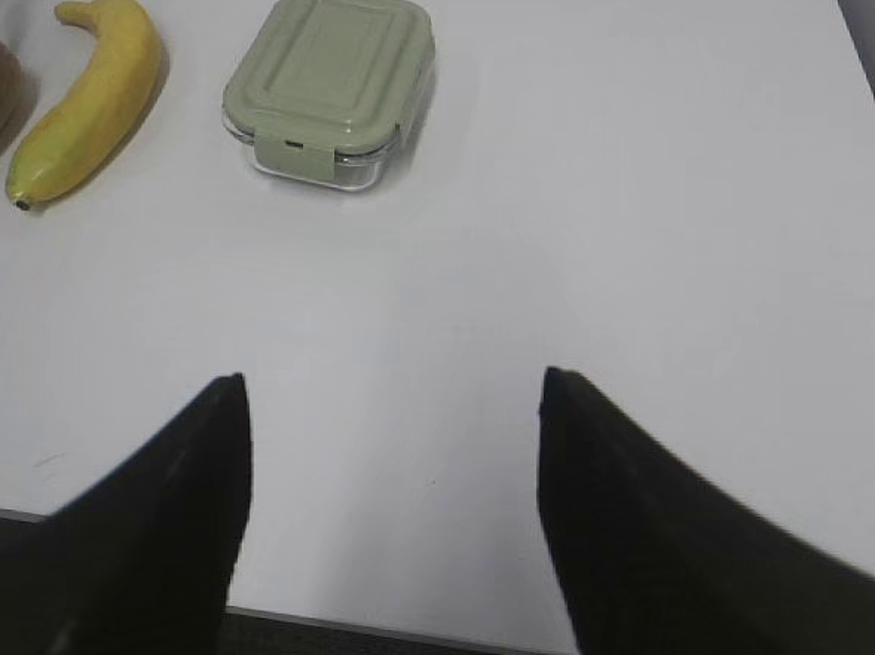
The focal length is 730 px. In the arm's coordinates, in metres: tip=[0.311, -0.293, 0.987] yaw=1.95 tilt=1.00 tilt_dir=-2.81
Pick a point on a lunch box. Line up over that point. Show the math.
Lunch box: at (329, 82)
Where the gripper would land: (349, 622)
Offset right in the picture: about -0.018 m
Offset up in the picture: about 0.279 m
Picture right, in the arm's axes = (cos(yaw), sin(yaw)) = (cos(1.95), sin(1.95)) = (-0.370, 0.929)
Picture up, in the arm's axes = (-sin(yaw), cos(yaw)) = (-0.929, -0.370)
Move = offset right * picture right + offset up * picture up = -0.018 * (-0.370, 0.929) + 0.279 * (-0.929, -0.370) = (-0.253, -0.120) m
Goal = tip + move = (0.311, -0.293) + (-0.253, -0.120) = (0.058, -0.413) m
Length of the move = sqrt((-0.253)^2 + (-0.120)^2) = 0.280 m
Lined up to begin with (within 0.02 m)? 0.280 >= 0.02, so no
